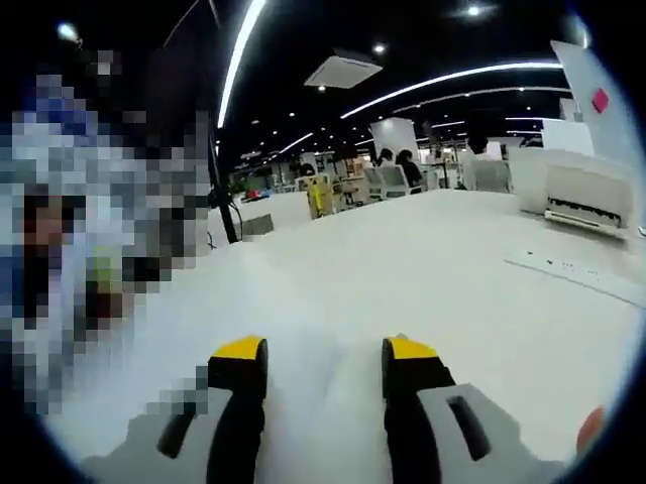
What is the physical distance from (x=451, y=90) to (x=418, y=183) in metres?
3.176

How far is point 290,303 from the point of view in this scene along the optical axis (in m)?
0.189

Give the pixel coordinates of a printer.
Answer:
[590, 192]

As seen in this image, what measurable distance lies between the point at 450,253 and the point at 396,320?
0.447 feet

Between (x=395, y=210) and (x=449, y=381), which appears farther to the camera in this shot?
(x=395, y=210)

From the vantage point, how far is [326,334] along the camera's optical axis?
14.0 centimetres

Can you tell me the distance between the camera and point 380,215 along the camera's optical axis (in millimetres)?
475

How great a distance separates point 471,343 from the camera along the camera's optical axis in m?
0.097

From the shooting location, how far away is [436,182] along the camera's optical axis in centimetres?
293.6

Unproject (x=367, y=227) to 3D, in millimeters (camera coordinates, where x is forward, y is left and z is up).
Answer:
(394, -83, 33)

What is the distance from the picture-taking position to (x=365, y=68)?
2.267 metres

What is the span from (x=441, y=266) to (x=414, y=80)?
4.523 meters

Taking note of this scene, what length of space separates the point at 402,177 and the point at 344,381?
9.374 feet

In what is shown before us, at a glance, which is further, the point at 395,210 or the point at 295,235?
the point at 395,210

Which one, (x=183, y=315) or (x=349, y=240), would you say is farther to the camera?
(x=349, y=240)

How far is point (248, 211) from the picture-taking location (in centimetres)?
181.2

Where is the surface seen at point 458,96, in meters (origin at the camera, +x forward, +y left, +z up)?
(3.393, -3.273, 3.606)

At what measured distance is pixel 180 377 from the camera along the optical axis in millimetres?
101
